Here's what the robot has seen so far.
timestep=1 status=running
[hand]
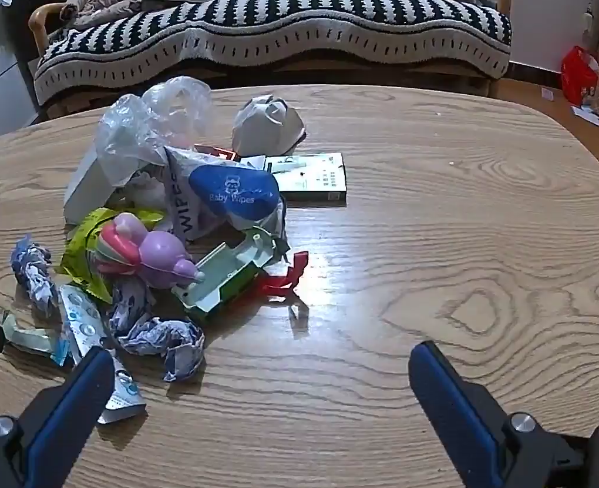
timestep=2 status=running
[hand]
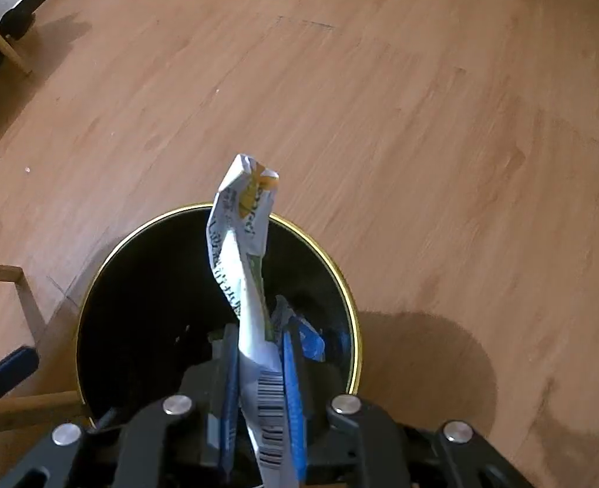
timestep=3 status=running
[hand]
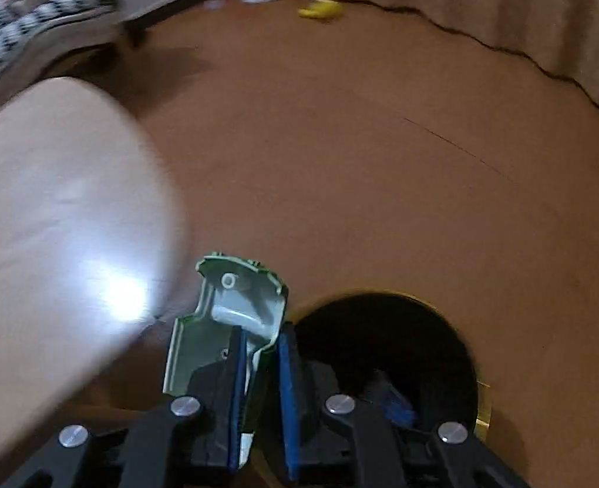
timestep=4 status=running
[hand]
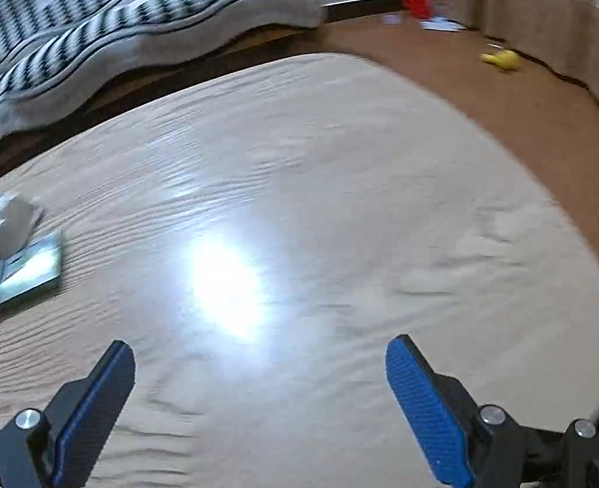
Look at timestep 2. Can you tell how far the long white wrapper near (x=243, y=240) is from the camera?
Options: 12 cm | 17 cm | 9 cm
12 cm
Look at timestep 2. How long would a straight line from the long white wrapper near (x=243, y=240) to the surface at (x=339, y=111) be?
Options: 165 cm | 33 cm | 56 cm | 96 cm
56 cm
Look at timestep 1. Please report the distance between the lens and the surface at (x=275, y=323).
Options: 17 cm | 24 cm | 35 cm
24 cm
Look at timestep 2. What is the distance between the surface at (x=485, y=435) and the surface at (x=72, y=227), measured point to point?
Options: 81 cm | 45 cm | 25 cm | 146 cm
81 cm
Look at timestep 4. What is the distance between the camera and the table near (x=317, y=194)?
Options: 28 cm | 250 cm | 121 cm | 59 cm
28 cm
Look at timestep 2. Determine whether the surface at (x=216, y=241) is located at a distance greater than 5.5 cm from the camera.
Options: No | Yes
Yes
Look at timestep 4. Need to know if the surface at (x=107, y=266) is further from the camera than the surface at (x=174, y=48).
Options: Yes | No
No
